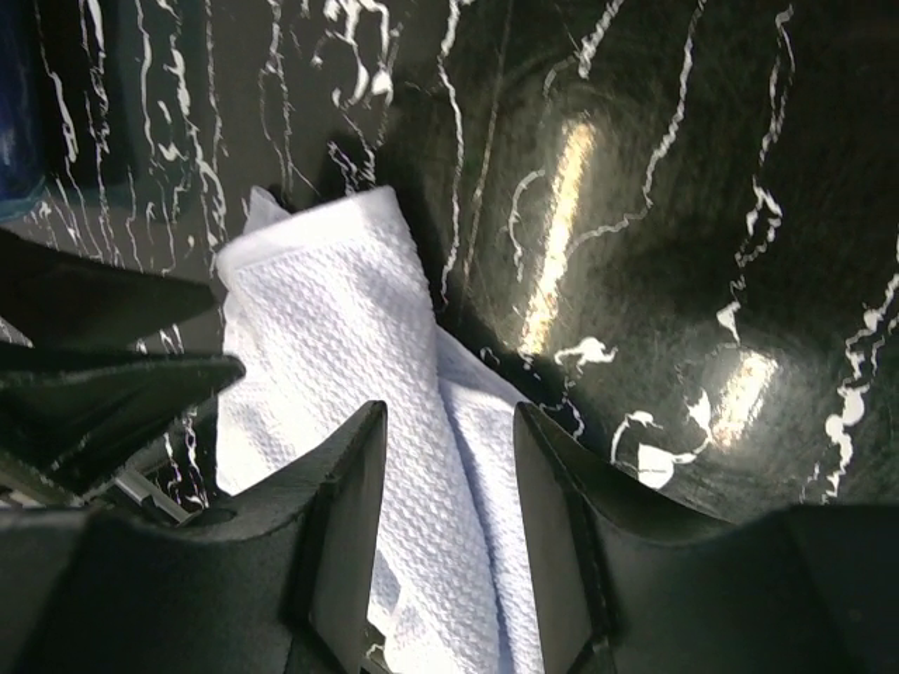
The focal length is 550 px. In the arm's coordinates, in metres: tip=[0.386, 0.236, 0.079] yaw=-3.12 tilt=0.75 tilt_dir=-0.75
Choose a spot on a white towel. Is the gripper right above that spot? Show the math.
White towel: pixel (332, 329)
Where the gripper would land: (554, 337)
Error right in the picture ≈ -0.078 m
Error up in the picture ≈ -0.001 m
Picture right, in the arm's axes = (cos(yaw), sin(yaw)) = (cos(-3.12), sin(-3.12)) = (-1.000, -0.022)
Picture up, in the arm's axes = (-sin(yaw), cos(yaw)) = (0.022, -1.000)
Move = error right × picture right + error up × picture up = -0.078 × (-1.000, -0.022) + (-0.001) × (0.022, -1.000) = (0.078, 0.003) m
Target = tip + move = (0.386, 0.236) + (0.078, 0.003) = (0.464, 0.239) m
Distance to move = √(0.078² + 0.003²) = 0.078 m
Lined up (within 0.02 m)? 0.078 ≥ 0.02, so no
